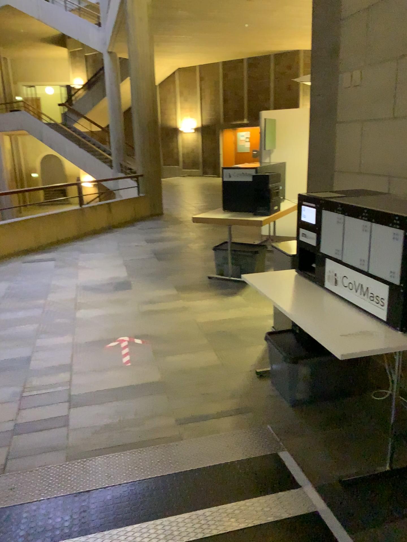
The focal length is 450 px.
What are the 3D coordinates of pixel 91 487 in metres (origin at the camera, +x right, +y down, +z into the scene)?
(-0.52, 1.03, 2.09)

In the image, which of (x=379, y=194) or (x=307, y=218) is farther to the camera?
(x=379, y=194)

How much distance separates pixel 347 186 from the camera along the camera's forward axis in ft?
12.4

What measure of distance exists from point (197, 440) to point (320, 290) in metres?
1.07

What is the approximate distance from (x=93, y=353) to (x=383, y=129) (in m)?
2.71

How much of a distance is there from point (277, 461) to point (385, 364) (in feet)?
3.09

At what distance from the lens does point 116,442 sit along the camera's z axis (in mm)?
2418

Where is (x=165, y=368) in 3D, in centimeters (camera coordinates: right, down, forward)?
(-27, 74, 321)

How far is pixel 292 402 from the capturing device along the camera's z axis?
273 centimetres

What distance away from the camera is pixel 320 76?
3.76m

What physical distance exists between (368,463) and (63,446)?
1.56 meters

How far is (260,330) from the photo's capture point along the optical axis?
3840 mm

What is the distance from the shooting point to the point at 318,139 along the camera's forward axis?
3867 mm

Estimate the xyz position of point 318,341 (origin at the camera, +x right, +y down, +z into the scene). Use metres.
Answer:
(0.50, 0.33, 1.95)

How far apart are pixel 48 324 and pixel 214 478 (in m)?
2.45

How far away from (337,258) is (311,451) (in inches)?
39.3

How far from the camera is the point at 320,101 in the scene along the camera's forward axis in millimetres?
3793

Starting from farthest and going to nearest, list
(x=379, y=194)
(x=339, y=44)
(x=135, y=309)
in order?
(x=135, y=309) > (x=339, y=44) > (x=379, y=194)

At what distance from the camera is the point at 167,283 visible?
195 inches

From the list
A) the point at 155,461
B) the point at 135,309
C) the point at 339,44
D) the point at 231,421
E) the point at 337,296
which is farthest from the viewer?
the point at 135,309

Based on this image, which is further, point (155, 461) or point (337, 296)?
point (337, 296)

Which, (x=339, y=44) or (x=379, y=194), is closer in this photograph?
(x=379, y=194)

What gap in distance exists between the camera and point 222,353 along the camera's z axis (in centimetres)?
342
